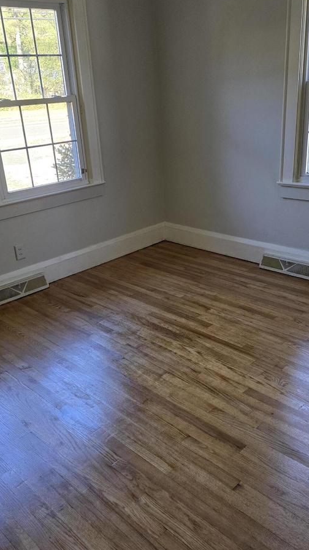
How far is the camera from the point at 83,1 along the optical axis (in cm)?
375

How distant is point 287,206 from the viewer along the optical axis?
151 inches

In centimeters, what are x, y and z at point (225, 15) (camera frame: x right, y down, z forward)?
(58, -210, 376)

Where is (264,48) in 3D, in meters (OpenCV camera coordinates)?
(0.85, -1.75, 3.60)

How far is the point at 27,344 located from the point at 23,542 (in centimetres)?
152

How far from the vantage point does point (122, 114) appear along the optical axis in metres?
4.29

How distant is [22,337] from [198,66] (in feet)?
9.15

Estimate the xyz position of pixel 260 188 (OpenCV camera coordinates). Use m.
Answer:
(0.92, -0.74, 3.97)

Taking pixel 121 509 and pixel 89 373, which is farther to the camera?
pixel 89 373

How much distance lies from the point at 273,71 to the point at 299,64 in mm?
228

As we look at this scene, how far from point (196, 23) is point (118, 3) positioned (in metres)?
0.70

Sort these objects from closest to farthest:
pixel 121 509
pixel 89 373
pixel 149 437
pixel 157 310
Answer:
1. pixel 121 509
2. pixel 149 437
3. pixel 89 373
4. pixel 157 310

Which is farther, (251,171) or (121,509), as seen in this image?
(251,171)

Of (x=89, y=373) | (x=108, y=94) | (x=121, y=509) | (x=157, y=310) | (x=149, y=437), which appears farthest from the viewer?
(x=108, y=94)

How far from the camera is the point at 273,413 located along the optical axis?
2283 mm

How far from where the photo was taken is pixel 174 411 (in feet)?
7.70

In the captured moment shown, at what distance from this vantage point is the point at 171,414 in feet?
7.63

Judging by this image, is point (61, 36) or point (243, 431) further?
point (61, 36)

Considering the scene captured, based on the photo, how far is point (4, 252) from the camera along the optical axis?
146 inches

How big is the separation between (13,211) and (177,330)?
5.39 ft

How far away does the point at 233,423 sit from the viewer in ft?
7.35

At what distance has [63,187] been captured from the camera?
13.1ft

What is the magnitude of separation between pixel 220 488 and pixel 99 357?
4.04ft
